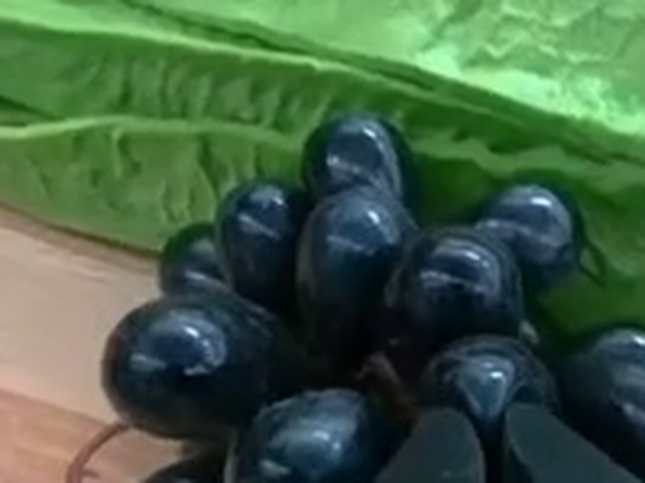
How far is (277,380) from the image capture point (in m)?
0.139

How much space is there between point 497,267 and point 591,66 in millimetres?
36

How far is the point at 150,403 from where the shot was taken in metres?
0.135

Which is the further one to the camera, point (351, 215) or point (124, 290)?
point (124, 290)

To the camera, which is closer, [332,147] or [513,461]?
[513,461]

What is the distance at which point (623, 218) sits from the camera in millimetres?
148

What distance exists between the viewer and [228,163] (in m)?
0.172

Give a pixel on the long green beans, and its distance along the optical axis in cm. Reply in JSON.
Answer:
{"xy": [636, 56], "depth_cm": 14.5}

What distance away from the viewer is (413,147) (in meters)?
0.154

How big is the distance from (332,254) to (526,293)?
0.028 metres

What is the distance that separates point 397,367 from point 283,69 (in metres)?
0.051

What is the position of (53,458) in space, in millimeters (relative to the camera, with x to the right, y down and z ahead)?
(-47, 38, 187)

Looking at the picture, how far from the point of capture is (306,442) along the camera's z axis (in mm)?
121

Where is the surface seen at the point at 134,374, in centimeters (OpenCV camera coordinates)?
(-2.3, 1.7, 13.4)

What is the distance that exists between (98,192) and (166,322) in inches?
2.32

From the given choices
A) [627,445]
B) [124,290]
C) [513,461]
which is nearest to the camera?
[513,461]

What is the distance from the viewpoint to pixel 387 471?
0.087m

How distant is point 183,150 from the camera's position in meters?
0.174
